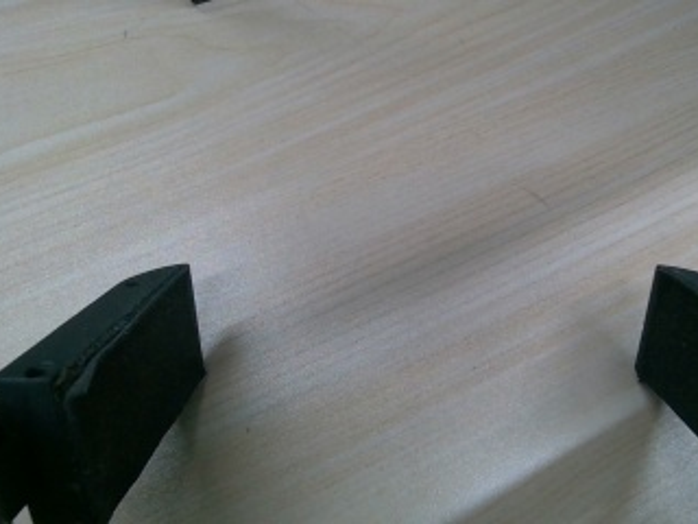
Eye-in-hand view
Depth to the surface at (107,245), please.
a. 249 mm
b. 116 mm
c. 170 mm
b
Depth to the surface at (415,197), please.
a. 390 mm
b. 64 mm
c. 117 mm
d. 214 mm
c
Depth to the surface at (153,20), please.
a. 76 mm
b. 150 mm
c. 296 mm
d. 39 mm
b
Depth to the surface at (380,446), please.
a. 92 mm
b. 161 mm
a
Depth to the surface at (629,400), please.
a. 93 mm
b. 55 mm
a
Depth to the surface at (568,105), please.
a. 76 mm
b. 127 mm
b
